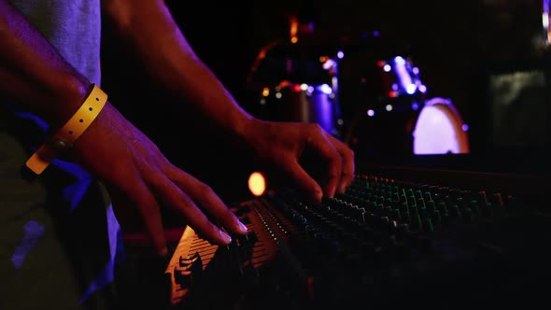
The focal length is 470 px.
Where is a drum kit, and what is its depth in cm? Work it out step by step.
Location: (378, 100)
Endpoints: (253, 68), (466, 133)
Apparent span = √((466 − 253)² + (133 − 68)²) = 223 px
Physical span ≈ 114.7 cm
Depth = focal length × physical span / apparent span = 470 × 114.7 / 223 = 241.7 cm
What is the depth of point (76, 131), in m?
0.655
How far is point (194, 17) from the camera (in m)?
3.068
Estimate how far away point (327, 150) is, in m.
0.941
